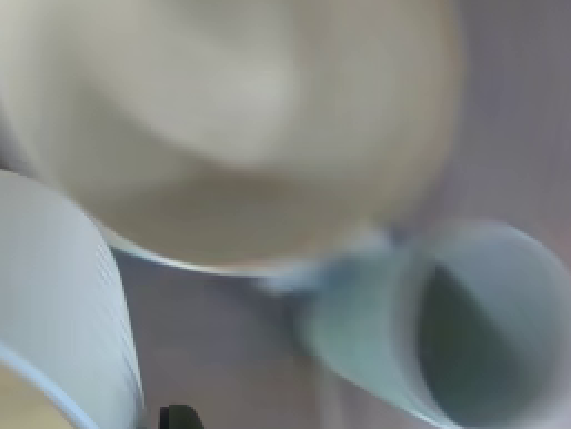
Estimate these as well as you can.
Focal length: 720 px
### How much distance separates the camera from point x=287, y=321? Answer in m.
0.369 meters

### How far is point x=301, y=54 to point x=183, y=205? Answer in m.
0.098 meters

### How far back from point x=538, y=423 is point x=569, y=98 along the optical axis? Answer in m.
0.160 meters

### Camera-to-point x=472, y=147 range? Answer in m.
0.425 meters

